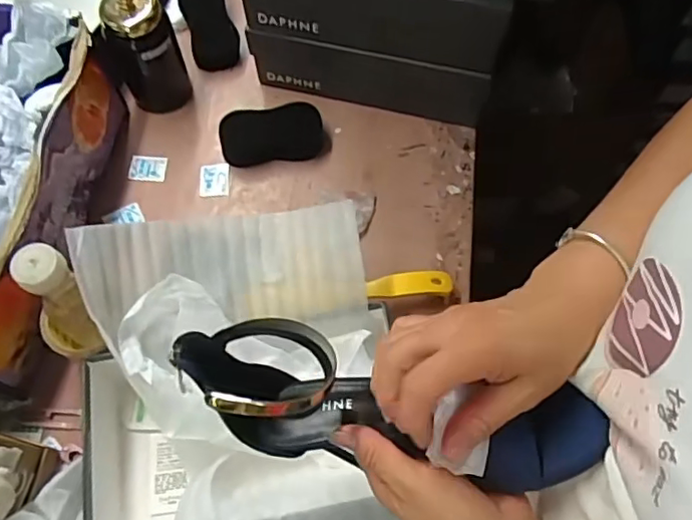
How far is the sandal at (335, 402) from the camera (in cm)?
35.3
